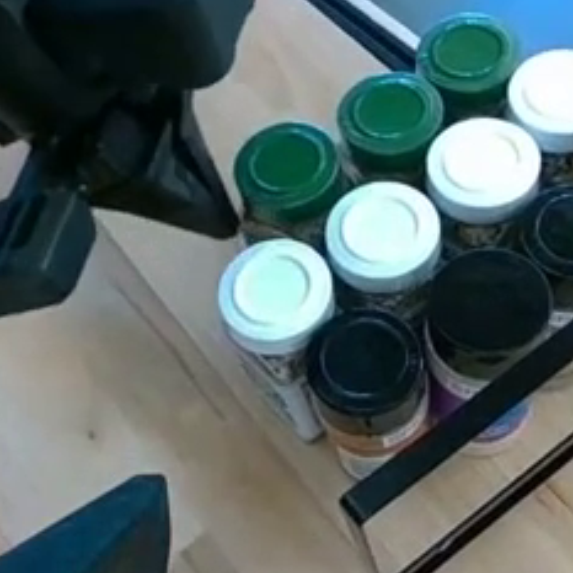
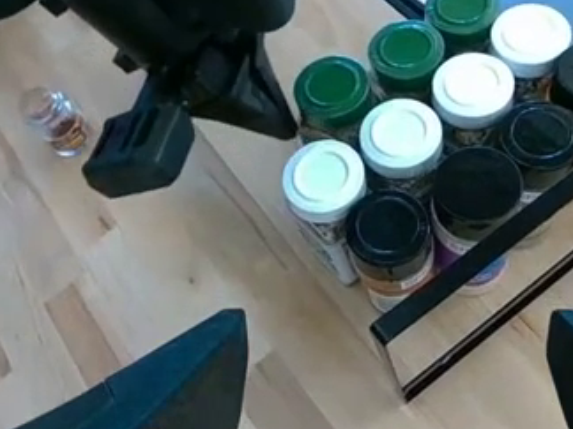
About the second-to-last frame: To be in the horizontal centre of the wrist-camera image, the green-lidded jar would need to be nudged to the left.
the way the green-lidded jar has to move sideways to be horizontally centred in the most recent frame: left.
